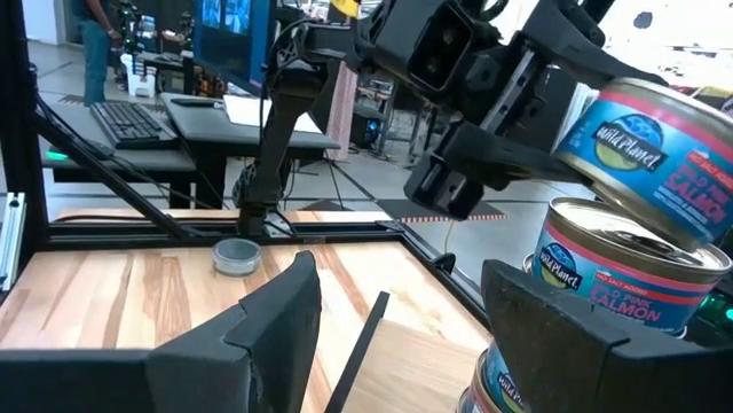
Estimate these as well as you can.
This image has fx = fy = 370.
**Hooking the silver lid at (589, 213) and towing it leftward across the picture would take it which way, toward the centre or away from the centre?**
toward the centre

**Suppose the silver lid gets bumped leftward in the photo. Does that move it toward the centre?**
yes

